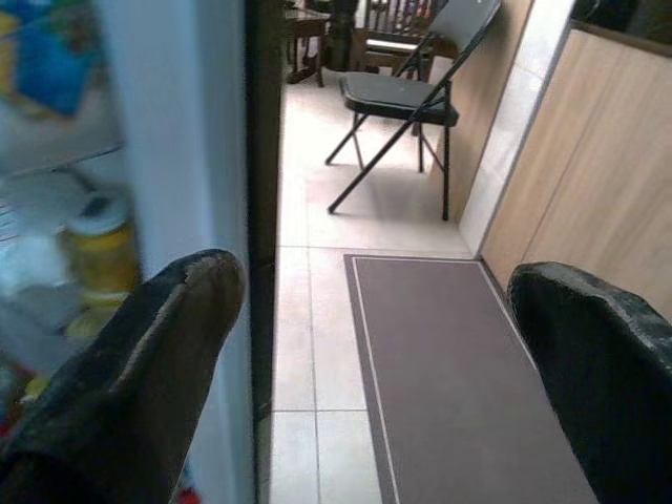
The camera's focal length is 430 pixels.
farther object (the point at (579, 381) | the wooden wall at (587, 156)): the wooden wall at (587, 156)
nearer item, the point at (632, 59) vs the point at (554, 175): the point at (632, 59)
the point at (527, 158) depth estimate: 127 cm
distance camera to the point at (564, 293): 8 cm
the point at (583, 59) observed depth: 105 cm
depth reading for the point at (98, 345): 6 cm
